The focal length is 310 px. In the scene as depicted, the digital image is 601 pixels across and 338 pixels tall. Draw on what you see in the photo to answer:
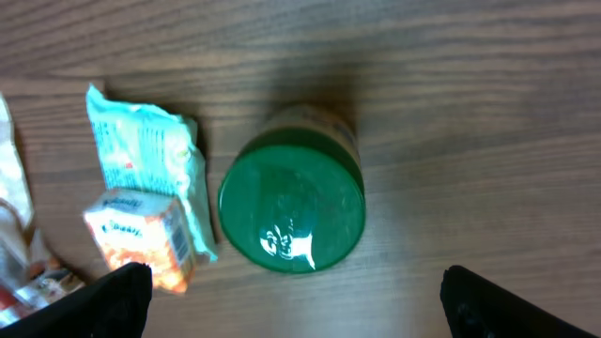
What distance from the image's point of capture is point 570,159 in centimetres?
19.0

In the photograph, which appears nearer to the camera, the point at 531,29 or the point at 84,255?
the point at 531,29

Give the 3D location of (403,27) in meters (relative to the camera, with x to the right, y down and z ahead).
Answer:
(0.060, -0.080, 0.173)

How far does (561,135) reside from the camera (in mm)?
185

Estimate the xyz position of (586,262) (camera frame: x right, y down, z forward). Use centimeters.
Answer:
(20.7, 6.8, 21.7)

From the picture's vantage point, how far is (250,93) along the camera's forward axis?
19.8 centimetres

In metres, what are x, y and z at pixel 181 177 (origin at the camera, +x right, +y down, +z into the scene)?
(-0.074, 0.006, 0.195)

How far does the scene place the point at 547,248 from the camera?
21.6cm

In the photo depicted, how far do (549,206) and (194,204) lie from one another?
0.241 m

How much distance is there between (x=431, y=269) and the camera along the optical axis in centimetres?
23.5

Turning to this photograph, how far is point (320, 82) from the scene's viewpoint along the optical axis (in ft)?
0.624

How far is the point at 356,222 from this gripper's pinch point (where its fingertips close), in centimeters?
4.5

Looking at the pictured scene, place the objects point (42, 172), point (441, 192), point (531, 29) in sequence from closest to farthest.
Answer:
point (531, 29) → point (441, 192) → point (42, 172)

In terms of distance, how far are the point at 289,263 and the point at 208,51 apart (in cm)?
13.8

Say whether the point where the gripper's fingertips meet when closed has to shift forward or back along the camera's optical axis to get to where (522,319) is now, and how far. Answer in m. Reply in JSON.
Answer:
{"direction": "back", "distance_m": 0.033}

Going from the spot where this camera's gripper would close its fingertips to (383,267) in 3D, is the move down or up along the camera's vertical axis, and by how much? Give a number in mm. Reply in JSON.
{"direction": "down", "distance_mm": 43}

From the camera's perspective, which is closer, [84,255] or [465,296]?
[465,296]

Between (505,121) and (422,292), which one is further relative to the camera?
(422,292)

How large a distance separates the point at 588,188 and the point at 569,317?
0.115m

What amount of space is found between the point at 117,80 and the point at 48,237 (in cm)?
17.2

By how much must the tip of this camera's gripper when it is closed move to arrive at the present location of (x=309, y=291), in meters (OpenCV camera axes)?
(0.010, 0.070, 0.163)

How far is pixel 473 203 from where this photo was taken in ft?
0.687

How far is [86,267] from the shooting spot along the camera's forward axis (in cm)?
27.9

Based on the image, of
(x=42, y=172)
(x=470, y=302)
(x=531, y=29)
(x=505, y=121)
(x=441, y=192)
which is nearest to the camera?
(x=470, y=302)

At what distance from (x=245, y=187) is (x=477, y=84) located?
0.150 metres

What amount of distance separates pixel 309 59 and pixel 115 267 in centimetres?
19.1

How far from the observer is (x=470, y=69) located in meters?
0.177
